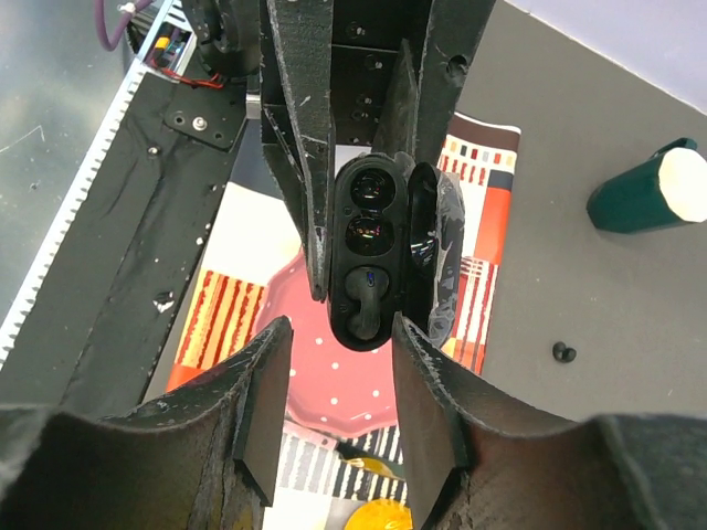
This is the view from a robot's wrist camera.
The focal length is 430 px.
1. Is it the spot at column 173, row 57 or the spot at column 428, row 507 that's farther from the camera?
the spot at column 173, row 57
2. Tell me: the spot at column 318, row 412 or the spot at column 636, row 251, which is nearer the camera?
the spot at column 318, row 412
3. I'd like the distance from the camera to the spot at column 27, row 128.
about 39.7 cm
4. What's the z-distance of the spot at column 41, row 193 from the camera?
about 39.3 cm
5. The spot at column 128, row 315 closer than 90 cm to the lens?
yes
